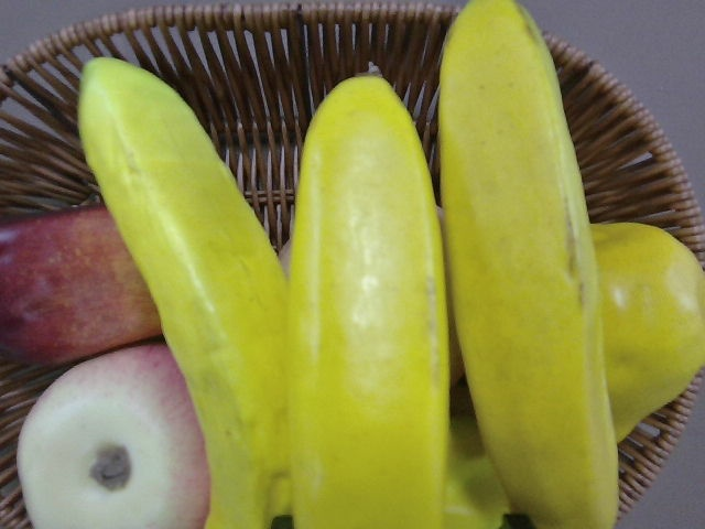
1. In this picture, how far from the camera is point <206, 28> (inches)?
7.2 in.
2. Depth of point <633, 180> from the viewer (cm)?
19.7 cm.
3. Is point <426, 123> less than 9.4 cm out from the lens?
No.
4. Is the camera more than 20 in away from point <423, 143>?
No.
